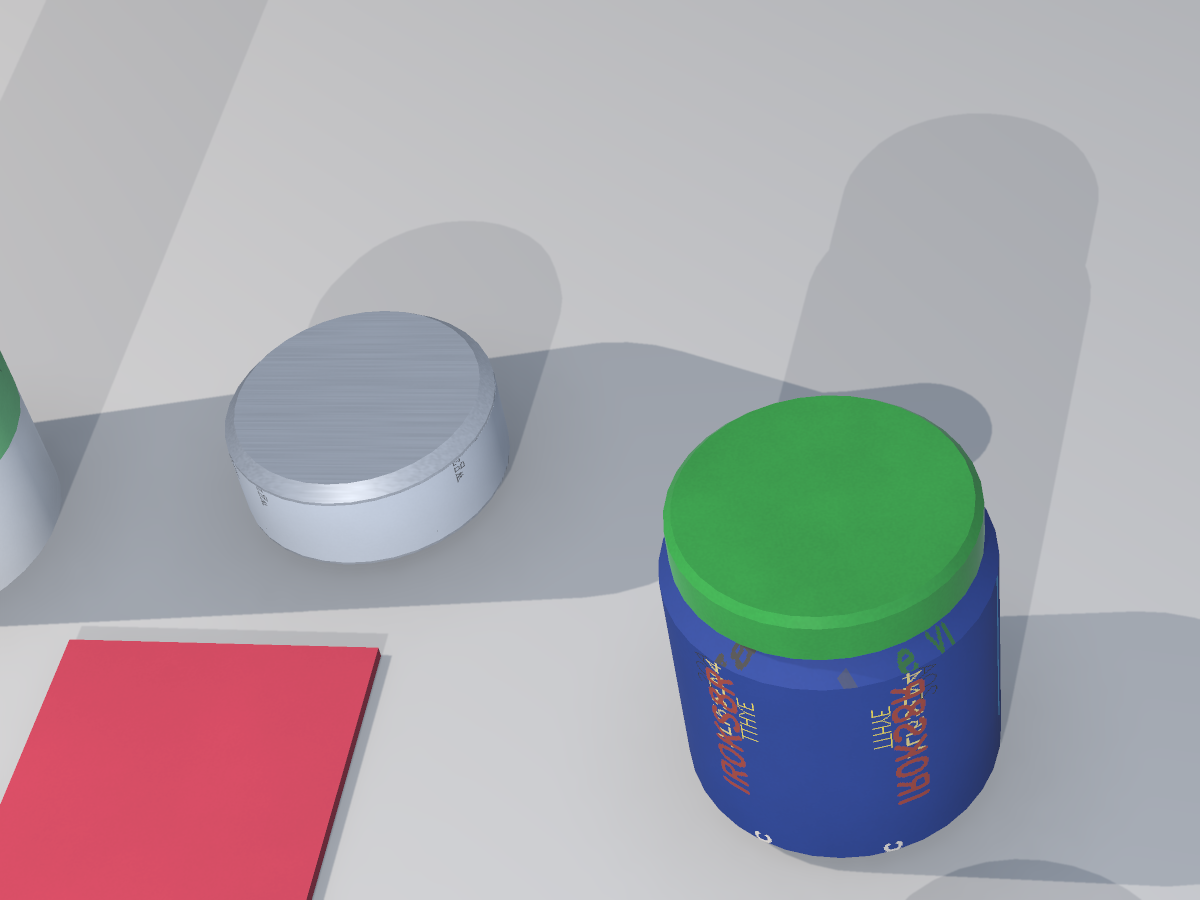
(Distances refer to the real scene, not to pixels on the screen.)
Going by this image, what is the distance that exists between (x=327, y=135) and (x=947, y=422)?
0.29 m

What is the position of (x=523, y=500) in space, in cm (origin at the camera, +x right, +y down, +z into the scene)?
(-2.4, 1.6, 64.5)

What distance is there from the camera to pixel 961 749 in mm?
515

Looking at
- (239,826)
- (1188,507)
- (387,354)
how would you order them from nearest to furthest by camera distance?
(239,826)
(1188,507)
(387,354)

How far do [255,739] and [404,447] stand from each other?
0.317 ft

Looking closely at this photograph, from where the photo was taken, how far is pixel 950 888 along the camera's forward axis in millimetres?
525

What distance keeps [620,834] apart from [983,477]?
0.16m

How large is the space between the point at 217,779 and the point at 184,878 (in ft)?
0.11

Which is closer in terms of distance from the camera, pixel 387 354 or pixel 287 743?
pixel 287 743

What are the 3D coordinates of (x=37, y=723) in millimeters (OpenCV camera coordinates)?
(-163, 79, 603)

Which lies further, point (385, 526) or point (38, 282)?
point (38, 282)

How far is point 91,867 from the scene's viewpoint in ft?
1.85

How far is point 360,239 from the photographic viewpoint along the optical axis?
0.75 m

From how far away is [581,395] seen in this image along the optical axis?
2.214 feet

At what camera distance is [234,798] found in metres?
0.57

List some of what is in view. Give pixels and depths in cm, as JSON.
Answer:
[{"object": "can", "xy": [368, 437], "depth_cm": 62.3}]

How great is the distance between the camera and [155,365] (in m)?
0.72

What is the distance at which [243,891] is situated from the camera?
1.807 ft
